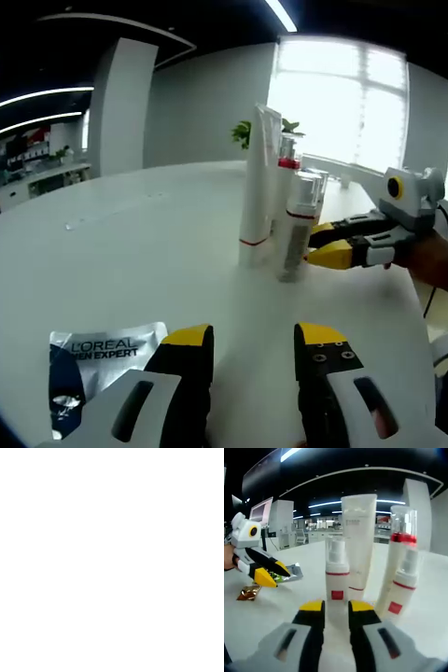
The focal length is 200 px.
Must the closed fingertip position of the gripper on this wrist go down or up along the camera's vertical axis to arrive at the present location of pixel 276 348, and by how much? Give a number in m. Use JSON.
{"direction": "down", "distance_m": 0.040}

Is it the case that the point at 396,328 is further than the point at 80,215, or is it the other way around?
the point at 80,215

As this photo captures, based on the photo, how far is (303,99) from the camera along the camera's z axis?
1.879m

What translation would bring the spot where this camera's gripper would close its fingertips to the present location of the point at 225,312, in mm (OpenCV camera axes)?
(-14, 22, 46)

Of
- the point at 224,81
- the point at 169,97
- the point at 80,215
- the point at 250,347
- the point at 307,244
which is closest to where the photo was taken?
the point at 250,347

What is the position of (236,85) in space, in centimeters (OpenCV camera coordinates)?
(9.7, -181.7, 213.0)

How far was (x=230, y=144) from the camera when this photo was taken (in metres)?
2.439

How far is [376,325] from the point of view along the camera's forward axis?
135 millimetres

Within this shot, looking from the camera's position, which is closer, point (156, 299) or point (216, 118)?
point (156, 299)

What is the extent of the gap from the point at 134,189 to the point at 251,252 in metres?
0.495

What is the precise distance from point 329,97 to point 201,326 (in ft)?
8.272

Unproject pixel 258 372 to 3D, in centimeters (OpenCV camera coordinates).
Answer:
(2.1, 10.4, 10.9)

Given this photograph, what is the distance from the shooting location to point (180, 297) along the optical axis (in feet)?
0.594

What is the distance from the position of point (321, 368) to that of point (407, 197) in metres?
0.206

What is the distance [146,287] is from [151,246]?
8.8 centimetres

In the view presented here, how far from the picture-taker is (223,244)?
0.283 m

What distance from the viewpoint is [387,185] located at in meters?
0.176

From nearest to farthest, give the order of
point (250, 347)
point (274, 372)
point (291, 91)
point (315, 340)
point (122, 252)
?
point (315, 340) → point (274, 372) → point (250, 347) → point (122, 252) → point (291, 91)

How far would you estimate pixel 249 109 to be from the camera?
7.078ft

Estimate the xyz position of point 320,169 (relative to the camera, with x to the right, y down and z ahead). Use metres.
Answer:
(1.072, -0.636, 1.991)

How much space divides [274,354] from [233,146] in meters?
2.552

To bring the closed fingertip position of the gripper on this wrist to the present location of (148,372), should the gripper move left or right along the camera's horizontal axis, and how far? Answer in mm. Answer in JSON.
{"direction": "left", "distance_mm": 47}

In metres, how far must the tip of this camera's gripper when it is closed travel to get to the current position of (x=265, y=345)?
0.043

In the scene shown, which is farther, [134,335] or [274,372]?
[134,335]

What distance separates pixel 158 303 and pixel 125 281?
0.053 m

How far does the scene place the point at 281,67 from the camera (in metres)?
1.854

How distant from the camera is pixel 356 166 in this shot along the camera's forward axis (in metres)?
1.795
